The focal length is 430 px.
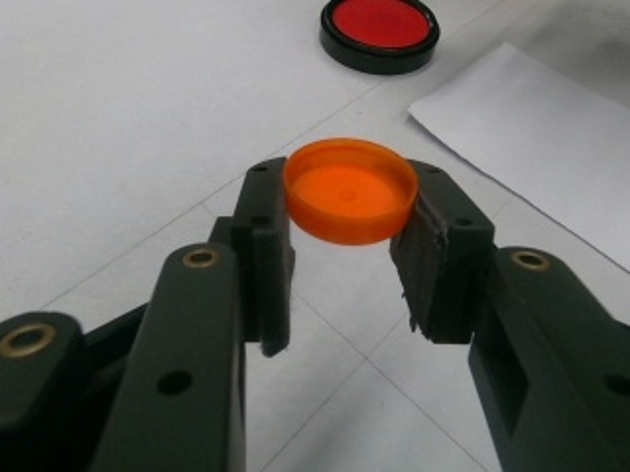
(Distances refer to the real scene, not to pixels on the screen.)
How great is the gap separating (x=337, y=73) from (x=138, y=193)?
124mm

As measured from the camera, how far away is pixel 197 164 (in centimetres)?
18.8

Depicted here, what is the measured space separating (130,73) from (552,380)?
9.11 inches

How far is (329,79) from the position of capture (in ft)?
0.75

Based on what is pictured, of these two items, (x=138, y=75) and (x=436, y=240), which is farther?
(x=138, y=75)

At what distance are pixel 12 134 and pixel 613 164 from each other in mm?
283

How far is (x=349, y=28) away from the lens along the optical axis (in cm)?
23.5

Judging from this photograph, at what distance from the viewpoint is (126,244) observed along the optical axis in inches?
6.38

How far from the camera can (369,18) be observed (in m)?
0.24

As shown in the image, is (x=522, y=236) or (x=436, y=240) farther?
(x=522, y=236)

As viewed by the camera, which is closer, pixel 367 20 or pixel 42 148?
pixel 42 148

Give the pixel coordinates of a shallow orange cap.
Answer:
(349,189)

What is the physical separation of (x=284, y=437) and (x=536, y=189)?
153 mm

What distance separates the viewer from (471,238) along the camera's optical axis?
3.04 inches

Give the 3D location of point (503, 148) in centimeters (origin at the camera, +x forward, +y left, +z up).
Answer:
(20.8, -9.2, 4.3)

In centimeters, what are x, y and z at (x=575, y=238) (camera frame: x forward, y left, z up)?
(18.2, -11.1, -0.1)

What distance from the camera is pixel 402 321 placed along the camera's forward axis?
0.15 meters

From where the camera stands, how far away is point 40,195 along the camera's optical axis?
0.17m
